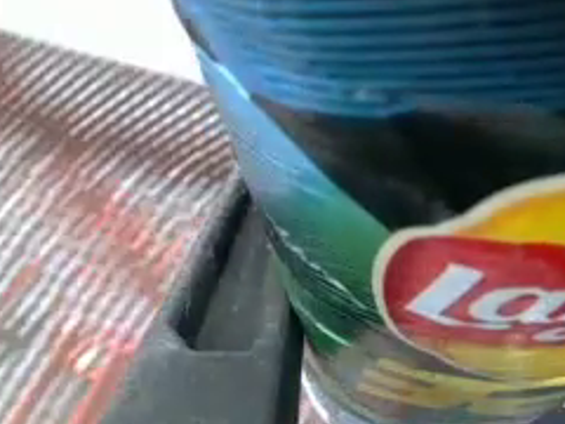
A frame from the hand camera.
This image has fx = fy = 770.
**Tell me the distance between the camera and point [36, 161]. Measure in millimetres.**
569 millimeters

**I'd like the distance from the camera to point [69, 133]. Measure in millimetres.**
575 millimeters

**How far does the camera sit from point [373, 356]? Measure in millimetres.**
80 millimeters

**How far back from the lens is point [107, 333]? Measure in millimetres.**
518 millimeters

**So how far away from us is point [71, 227] in this picture? Measure in millimetres.**
549 millimeters

**Please tell me the depth of point [363, 396] as seen from the camera. Measure in millimetres.**
94 millimeters

**I'd like the distance from the camera to point [81, 149]. Measure in millimetres.**
570 millimeters

